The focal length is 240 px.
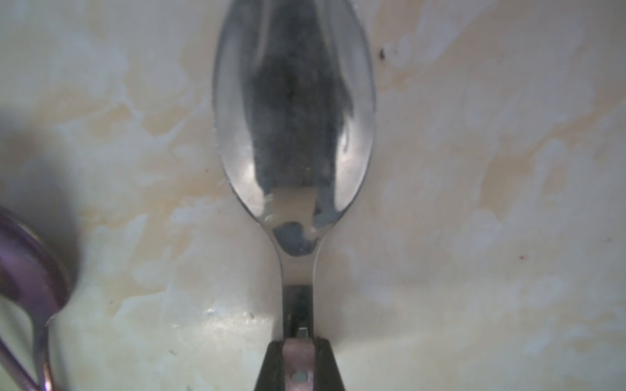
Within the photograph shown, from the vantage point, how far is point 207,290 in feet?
0.274

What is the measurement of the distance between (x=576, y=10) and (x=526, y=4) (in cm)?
1.3

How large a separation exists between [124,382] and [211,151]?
102mm

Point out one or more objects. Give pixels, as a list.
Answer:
- spoon [294, 114]

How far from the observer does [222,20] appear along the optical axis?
0.064 m

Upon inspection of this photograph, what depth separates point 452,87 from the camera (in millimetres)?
71

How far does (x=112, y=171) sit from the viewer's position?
72 mm

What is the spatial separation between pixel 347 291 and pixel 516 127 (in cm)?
7.2

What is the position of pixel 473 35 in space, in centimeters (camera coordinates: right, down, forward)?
(4.3, -4.0, 6.8)

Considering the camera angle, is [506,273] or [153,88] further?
[506,273]

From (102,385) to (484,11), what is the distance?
0.602 feet

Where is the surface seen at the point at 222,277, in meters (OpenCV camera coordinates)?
(-0.033, 0.028, 0.082)

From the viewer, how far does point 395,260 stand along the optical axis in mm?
84

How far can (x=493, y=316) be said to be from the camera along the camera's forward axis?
0.092m

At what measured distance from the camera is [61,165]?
71 mm

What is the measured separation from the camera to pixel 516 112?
0.241 ft

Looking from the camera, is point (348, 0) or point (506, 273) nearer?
point (348, 0)
